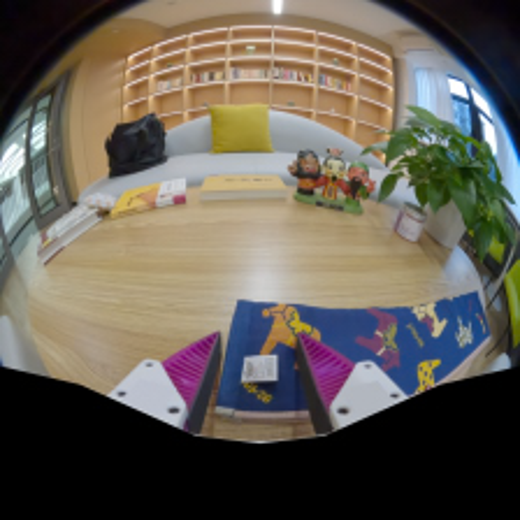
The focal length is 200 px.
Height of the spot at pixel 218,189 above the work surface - 1 inch
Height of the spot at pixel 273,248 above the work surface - 0 inches
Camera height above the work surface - 8 inches
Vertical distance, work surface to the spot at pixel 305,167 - 3 inches
